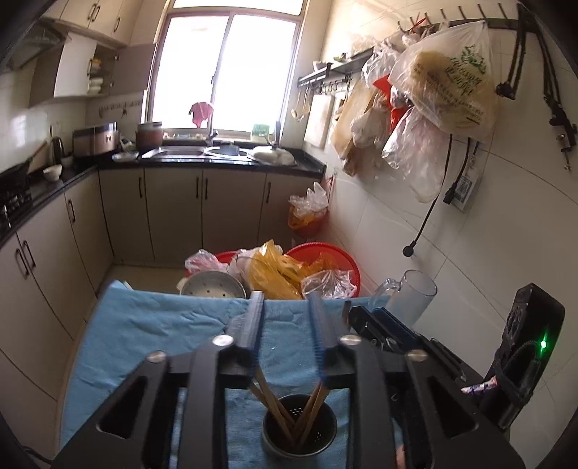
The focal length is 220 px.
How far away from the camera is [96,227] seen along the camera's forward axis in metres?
1.03

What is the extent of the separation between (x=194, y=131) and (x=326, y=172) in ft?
3.75

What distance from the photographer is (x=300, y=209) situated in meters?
1.16

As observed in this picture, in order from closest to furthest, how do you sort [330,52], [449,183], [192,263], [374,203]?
[449,183] < [192,263] < [374,203] < [330,52]

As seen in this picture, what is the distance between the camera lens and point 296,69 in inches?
53.03

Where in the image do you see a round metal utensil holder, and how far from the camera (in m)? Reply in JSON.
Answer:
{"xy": [298, 429], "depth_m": 0.188}

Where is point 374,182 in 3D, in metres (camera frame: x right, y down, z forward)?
(0.347, -0.233, 0.819)

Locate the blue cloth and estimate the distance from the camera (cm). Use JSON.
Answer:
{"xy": [151, 332], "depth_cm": 32.7}

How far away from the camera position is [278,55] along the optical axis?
1334 millimetres

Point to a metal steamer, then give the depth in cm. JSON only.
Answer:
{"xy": [213, 284], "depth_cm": 77.1}

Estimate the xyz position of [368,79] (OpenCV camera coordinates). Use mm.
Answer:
(272, -541, 567)

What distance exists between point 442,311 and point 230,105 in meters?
1.86

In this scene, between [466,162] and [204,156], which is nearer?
[466,162]

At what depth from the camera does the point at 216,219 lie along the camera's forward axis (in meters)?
1.33

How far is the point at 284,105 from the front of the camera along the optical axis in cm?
149.7

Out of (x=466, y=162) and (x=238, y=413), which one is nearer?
(x=238, y=413)

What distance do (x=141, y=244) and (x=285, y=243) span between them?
3.377 feet

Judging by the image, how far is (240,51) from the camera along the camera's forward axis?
126.3 centimetres

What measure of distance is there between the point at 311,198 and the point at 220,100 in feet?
3.85

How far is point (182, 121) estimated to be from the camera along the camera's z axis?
1.49 metres
